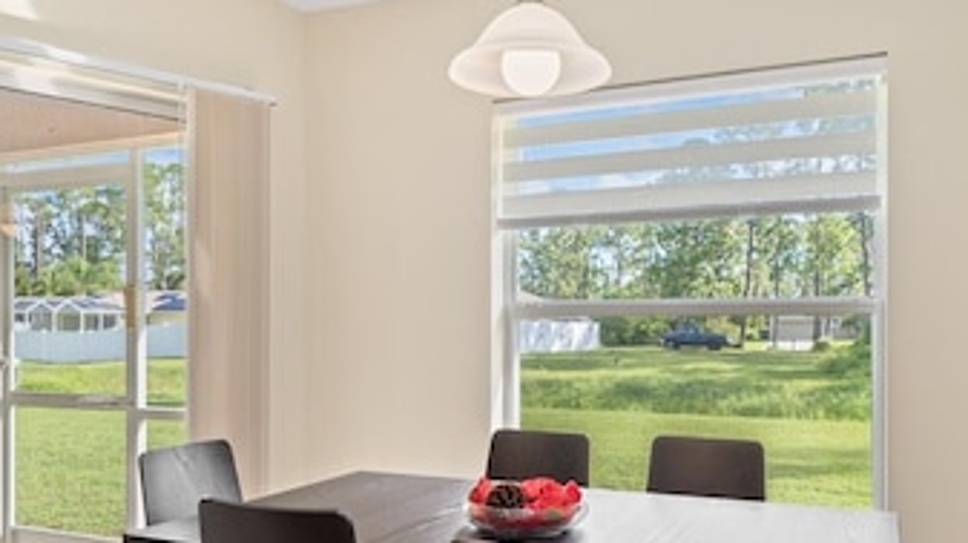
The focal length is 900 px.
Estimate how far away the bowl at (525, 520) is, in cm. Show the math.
Edge pixels: (464, 512), (587, 512)
True size ≈ 26.5 cm
Size in the image = 587 - 464 = 123 px
Depth = focal length × true size / size in the image = 900 × 26.5 / 123 = 193.9 cm
